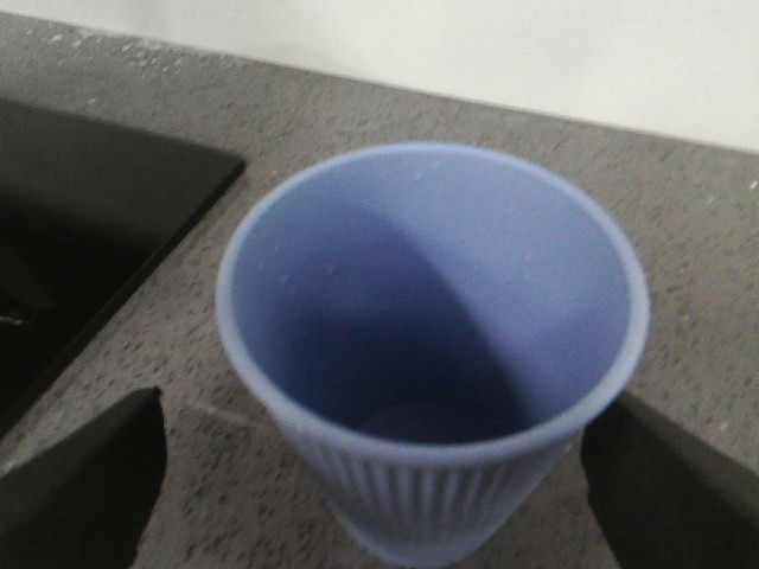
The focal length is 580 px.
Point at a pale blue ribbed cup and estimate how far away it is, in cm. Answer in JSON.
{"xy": [433, 307], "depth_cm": 17.5}
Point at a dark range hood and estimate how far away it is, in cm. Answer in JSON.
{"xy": [99, 196], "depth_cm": 29.1}
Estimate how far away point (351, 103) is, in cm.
35.6
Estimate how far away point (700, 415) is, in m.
0.21
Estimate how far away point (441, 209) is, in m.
0.15
